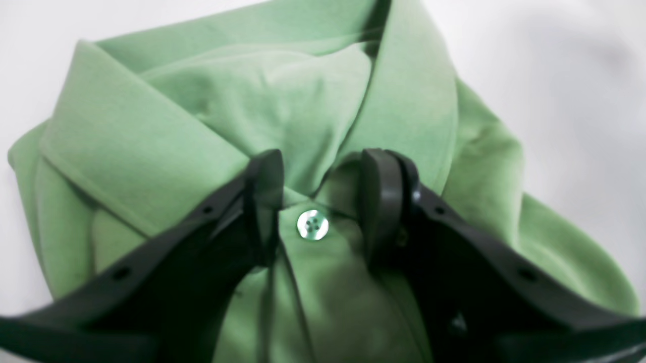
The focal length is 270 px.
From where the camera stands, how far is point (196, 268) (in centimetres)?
7.1

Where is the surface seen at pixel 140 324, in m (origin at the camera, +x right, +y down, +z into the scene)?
(-0.038, 0.029, 0.055)

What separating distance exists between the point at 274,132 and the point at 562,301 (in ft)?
0.351

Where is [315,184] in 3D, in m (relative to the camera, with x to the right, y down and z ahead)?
(-0.006, 0.000, 0.118)

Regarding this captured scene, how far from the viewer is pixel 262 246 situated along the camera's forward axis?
9.3cm

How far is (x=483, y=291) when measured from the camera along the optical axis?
0.063 meters

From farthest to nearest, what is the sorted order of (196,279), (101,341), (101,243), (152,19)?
(152,19)
(101,243)
(196,279)
(101,341)

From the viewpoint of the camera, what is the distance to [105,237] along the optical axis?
4.31 inches

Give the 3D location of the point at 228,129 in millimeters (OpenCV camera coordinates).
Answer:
(-43, -24, 120)

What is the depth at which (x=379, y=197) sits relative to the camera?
8.7cm

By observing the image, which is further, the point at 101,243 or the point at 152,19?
the point at 152,19

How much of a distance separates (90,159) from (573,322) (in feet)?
0.518

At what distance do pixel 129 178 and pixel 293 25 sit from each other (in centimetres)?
10.2

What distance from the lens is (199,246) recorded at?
0.072m

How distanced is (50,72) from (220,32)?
4.32 inches

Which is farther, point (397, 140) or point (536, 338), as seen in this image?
point (397, 140)

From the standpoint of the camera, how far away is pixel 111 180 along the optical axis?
0.110 metres

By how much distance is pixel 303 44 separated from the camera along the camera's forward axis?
13.6 cm

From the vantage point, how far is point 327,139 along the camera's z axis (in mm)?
116

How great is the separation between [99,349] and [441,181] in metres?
0.117

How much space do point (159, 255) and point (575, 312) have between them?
3.31 inches

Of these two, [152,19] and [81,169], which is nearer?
[81,169]

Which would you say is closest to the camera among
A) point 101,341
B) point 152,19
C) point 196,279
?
point 101,341
